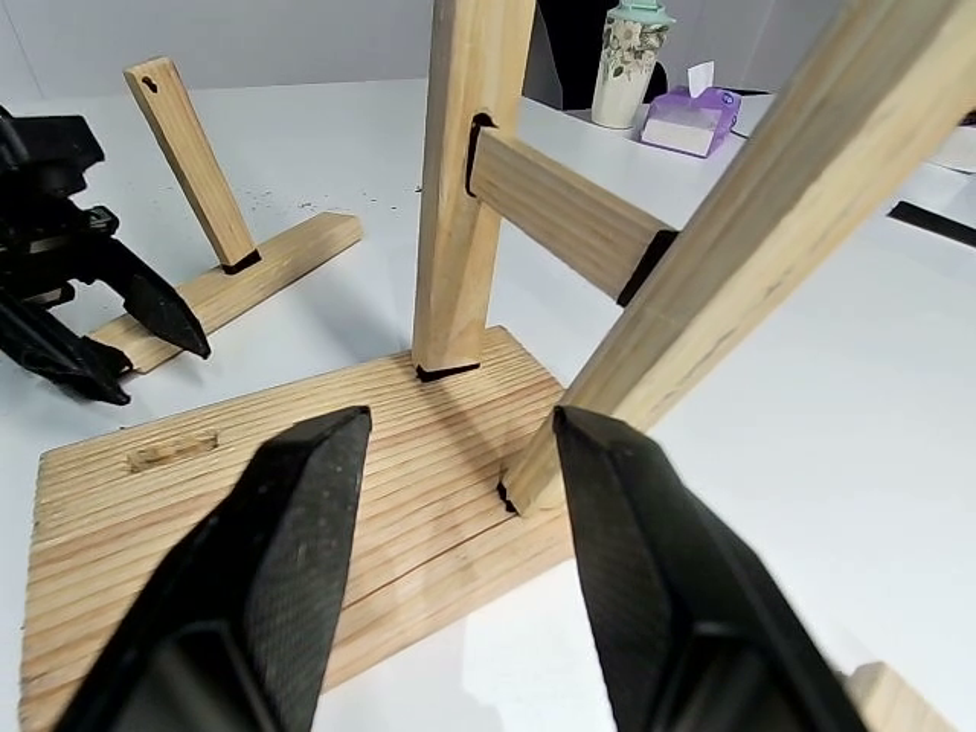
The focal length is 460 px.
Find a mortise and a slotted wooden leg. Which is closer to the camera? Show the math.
Mortise: pixel (163, 453), depth ~ 19.6 cm
Slotted wooden leg: pixel (876, 98), depth ~ 7.5 cm
Compare the depths: 7.5 < 19.6
Answer: slotted wooden leg
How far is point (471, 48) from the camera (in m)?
0.163
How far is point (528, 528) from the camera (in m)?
0.176
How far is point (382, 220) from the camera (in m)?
0.407
